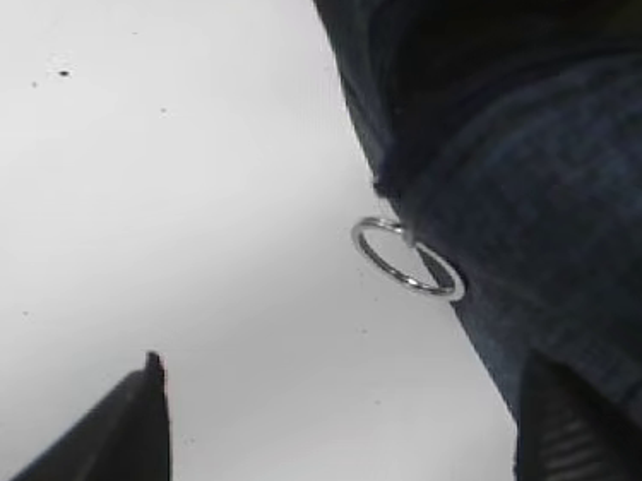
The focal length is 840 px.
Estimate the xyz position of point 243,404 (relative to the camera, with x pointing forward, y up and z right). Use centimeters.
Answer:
(25.9, -5.0, -2.4)

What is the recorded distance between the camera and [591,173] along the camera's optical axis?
93 millimetres

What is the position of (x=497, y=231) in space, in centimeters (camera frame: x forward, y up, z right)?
(10.1, 0.1, 2.1)

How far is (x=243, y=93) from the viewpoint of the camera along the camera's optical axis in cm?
31.6

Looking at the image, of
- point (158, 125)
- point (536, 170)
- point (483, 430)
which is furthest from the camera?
point (158, 125)

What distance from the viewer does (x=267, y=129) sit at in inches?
12.02

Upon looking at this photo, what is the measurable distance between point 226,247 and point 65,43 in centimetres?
12.8

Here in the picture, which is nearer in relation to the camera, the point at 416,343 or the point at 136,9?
the point at 416,343

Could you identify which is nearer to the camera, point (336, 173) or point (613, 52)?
point (613, 52)

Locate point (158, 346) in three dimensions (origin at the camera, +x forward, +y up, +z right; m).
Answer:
(0.275, -0.035, -0.053)

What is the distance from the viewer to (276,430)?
0.829 feet

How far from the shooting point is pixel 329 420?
250mm

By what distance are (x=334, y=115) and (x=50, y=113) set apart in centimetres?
11.6

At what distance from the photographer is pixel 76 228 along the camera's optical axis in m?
0.31

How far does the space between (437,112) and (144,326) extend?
0.19m

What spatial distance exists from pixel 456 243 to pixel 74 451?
0.171 ft

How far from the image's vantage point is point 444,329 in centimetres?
25.4

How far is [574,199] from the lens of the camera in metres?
0.09

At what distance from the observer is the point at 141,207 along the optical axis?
0.30m

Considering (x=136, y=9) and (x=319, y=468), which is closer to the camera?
(x=319, y=468)

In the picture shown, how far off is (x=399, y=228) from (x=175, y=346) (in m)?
0.08

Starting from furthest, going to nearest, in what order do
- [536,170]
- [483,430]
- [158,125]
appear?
[158,125]
[483,430]
[536,170]

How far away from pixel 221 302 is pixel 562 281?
19.0 cm
